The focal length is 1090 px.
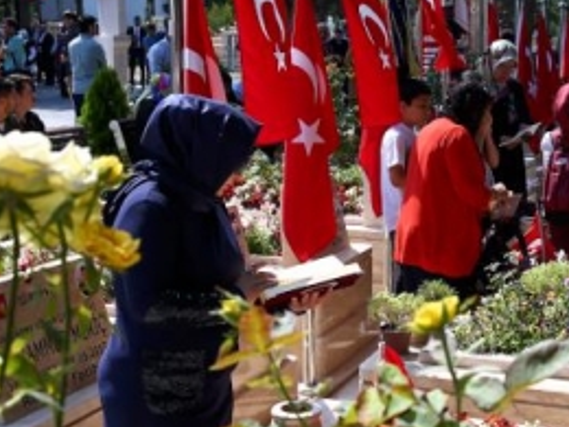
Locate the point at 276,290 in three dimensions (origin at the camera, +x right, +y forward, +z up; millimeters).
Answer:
(-24, 3544, -249)

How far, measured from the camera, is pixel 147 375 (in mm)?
3483

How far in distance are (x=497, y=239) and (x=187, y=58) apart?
2.24m

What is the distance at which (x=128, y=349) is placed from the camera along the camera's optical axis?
351cm

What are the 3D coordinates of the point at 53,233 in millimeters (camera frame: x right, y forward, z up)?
(-239, 1156, -21)

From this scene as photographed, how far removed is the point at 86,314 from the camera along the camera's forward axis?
4.05 feet

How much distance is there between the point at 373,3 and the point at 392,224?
164 cm

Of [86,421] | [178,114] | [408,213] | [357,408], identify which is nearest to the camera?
[357,408]

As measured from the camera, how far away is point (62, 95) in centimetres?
2509

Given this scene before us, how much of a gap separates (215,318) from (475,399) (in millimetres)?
2271

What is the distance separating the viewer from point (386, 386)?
3.87 ft

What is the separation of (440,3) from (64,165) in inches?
379

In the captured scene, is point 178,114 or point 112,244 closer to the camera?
point 112,244

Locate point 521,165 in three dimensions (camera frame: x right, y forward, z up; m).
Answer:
(1.70, 7.77, 0.35)

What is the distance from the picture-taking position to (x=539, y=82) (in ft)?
43.0

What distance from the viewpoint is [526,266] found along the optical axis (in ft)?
22.2

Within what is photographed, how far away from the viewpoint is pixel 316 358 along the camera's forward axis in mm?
5729

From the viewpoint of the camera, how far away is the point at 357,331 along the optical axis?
6204mm

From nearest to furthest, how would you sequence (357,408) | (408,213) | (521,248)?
1. (357,408)
2. (408,213)
3. (521,248)

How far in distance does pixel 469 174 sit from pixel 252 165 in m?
4.58

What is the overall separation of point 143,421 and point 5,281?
3.89ft

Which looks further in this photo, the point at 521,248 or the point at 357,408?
the point at 521,248

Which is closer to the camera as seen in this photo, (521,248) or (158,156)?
(158,156)
